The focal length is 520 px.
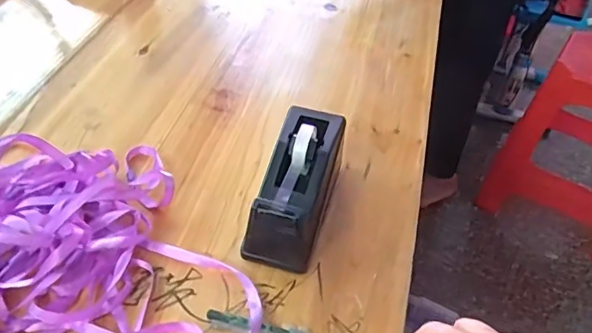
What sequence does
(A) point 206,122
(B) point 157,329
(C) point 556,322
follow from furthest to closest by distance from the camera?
(C) point 556,322, (A) point 206,122, (B) point 157,329

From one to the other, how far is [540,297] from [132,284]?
1196mm

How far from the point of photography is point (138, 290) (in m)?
0.437

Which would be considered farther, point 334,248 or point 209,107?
point 209,107

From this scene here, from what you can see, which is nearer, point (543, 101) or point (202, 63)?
point (202, 63)

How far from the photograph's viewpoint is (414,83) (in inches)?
27.01

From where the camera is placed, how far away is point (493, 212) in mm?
1457

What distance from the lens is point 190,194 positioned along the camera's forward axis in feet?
1.712

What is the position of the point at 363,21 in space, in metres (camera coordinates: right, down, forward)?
(0.104, -0.222, 0.801)

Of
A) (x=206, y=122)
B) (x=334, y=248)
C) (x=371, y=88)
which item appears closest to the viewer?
(x=334, y=248)

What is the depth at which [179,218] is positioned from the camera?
498mm

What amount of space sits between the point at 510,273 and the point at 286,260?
1102 millimetres

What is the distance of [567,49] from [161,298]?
4.422 ft

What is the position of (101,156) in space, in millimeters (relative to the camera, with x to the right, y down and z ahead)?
(-190, -10, 515)

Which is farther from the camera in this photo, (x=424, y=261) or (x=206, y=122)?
(x=424, y=261)

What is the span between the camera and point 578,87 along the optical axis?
1.285 meters

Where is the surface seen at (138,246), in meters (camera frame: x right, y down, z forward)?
(-0.138, 0.070, 0.462)

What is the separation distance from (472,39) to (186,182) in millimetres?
913

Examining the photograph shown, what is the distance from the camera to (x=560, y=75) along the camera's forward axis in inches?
50.65

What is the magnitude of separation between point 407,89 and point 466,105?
2.324 ft

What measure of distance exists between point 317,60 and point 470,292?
898 millimetres

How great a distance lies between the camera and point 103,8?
821mm

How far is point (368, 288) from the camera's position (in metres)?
0.454
